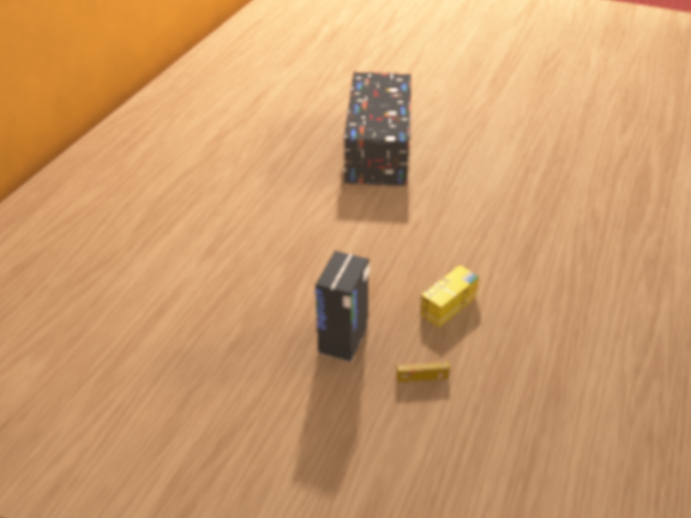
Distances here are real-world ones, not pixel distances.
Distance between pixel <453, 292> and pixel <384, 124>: 27.1 cm
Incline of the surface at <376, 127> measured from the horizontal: 0 deg
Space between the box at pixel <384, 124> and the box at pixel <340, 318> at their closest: 23.7 cm
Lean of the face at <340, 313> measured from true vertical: 0 deg
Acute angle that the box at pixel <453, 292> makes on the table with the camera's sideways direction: 45 deg
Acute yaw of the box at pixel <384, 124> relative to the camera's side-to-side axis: 86 deg
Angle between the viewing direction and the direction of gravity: 49 deg
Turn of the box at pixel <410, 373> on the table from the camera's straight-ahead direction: 86 deg
